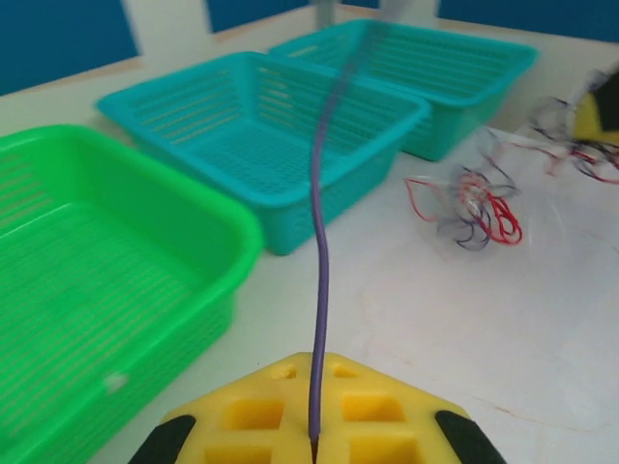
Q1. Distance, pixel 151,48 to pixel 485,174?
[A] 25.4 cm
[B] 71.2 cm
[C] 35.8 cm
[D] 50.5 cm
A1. D

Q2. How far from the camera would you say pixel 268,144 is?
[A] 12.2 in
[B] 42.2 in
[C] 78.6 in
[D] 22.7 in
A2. D

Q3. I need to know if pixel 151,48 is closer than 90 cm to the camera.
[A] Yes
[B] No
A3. A

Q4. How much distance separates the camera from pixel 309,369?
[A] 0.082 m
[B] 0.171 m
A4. A

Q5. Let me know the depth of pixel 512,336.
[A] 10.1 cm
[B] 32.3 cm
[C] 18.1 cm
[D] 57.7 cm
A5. B

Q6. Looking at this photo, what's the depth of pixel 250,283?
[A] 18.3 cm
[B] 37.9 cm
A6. B

